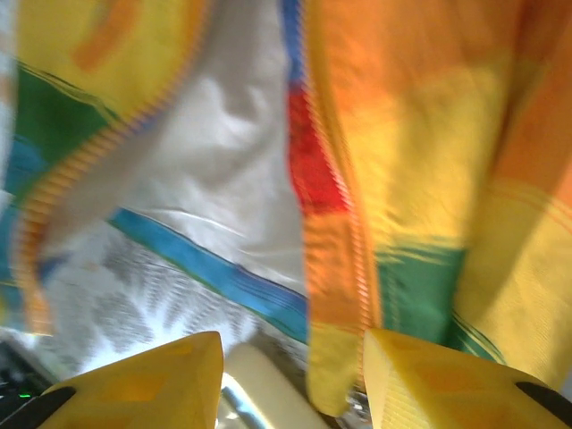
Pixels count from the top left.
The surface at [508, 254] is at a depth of 11.8 cm.
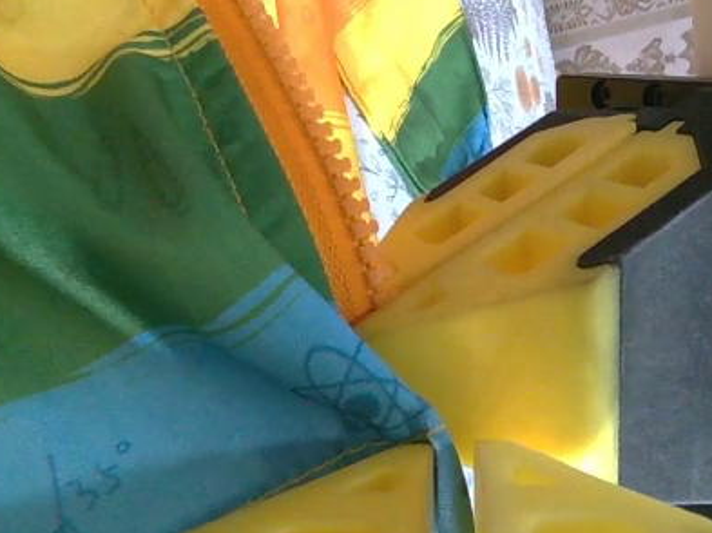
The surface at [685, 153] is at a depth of 10.0 cm.
